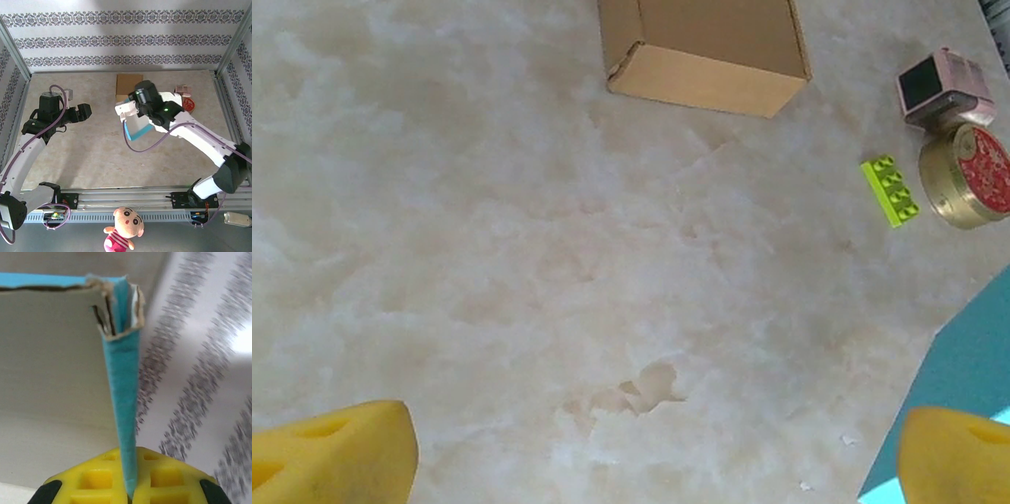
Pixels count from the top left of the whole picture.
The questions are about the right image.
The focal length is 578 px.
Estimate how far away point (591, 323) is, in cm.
34.5
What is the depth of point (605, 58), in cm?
41.2
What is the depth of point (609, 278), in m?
0.360
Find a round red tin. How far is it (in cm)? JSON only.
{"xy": [969, 173], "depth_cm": 53.1}
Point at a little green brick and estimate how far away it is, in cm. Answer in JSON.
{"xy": [892, 190], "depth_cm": 51.3}
